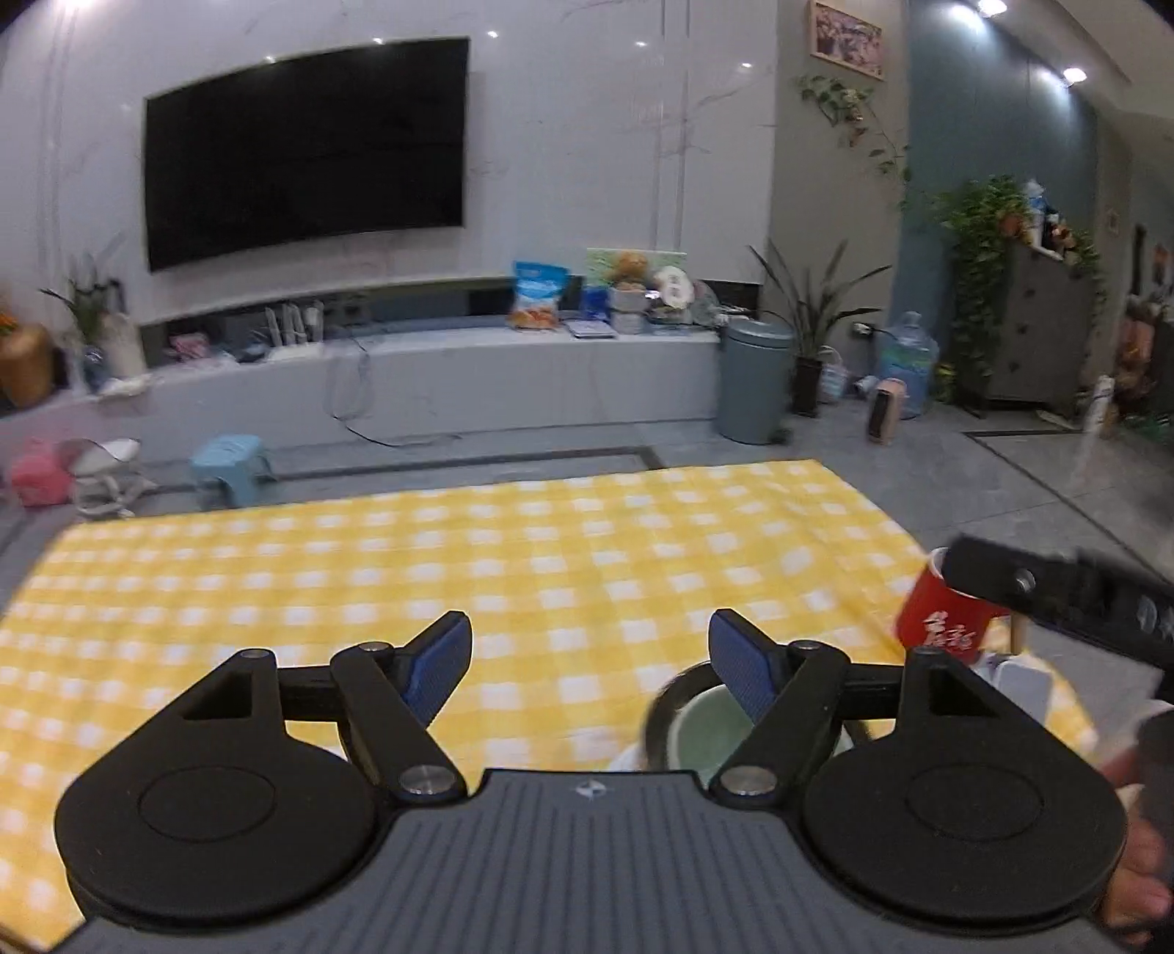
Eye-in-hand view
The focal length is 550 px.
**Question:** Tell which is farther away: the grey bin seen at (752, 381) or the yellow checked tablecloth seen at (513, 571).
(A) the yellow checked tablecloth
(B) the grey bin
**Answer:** B

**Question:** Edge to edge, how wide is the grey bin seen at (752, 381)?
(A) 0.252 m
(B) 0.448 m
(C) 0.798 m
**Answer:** A

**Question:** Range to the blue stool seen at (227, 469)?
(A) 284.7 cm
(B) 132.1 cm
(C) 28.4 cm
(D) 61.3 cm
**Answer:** B

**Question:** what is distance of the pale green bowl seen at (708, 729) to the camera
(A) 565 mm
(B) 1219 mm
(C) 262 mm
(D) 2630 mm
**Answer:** C

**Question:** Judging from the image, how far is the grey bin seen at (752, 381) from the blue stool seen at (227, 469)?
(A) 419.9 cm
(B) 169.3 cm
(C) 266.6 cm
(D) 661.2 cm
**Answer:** B

